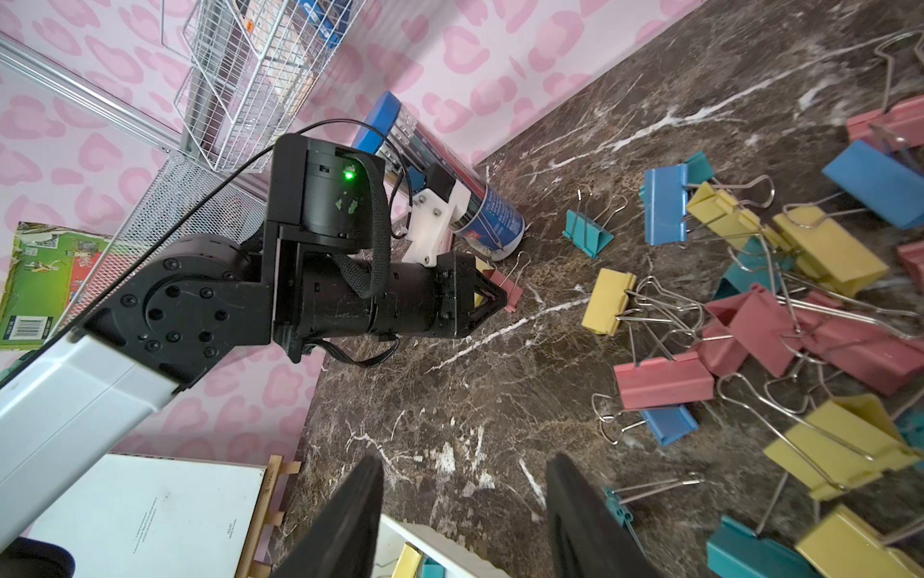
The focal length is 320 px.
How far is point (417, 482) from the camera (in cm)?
38.0
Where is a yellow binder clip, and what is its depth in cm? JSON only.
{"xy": [835, 536], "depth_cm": 14.4}
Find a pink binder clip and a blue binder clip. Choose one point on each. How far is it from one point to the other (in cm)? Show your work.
Pink binder clip: at (755, 318), depth ≈ 16.8 cm
Blue binder clip: at (665, 195), depth ≈ 23.1 cm
Difference across the image ≈ 7.7 cm
Depth difference = 23.1 − 16.8 = 6.3 cm
Distance = √(difference across the image² + depth difference²) = √(7.7² + 6.3²) = 9.9 cm
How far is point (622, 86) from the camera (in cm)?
36.9
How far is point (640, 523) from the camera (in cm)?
21.4
